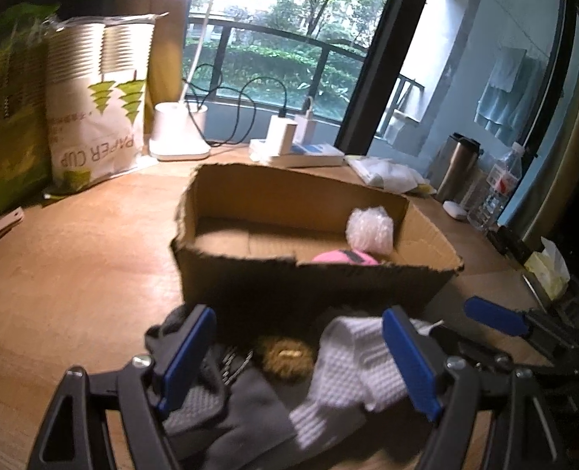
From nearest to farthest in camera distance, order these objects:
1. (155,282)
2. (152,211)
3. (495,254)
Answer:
1. (155,282)
2. (152,211)
3. (495,254)

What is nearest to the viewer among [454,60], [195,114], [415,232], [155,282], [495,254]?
[155,282]

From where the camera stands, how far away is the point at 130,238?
22.4cm

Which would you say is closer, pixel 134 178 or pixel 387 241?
pixel 387 241

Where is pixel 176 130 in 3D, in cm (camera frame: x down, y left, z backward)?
(-17.0, 18.2, -36.7)

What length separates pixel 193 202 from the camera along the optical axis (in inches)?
8.87

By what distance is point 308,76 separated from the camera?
59.4 centimetres

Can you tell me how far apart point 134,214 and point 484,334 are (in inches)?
17.47

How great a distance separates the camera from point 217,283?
0.169 metres

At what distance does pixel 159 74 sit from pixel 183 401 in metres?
0.467

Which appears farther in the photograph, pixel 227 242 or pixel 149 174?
pixel 149 174

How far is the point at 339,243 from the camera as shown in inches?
11.89

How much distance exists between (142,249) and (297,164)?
31.3cm

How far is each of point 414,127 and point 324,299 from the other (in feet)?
7.675

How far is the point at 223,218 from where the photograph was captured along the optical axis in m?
0.277

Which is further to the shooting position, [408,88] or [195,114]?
[408,88]

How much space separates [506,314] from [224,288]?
215 mm

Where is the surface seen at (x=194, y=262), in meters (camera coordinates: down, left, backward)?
(0.017, 0.060, -0.154)

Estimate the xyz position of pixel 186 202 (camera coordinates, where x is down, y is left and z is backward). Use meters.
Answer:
(-0.025, 0.079, -0.187)

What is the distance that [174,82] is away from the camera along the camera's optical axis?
1.178ft

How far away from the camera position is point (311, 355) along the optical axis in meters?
0.151

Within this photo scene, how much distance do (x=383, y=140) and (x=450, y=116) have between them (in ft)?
2.272

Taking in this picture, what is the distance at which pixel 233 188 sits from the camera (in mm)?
263
